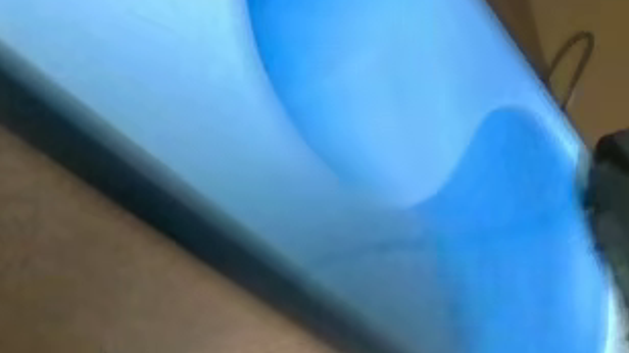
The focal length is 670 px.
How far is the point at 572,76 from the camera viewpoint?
2.597ft

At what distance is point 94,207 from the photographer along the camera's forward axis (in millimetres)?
280

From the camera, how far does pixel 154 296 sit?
0.956 ft

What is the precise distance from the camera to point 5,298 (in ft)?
0.81

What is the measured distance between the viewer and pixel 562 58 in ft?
2.62

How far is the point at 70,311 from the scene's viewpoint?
0.862 ft

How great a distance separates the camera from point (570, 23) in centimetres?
79.3
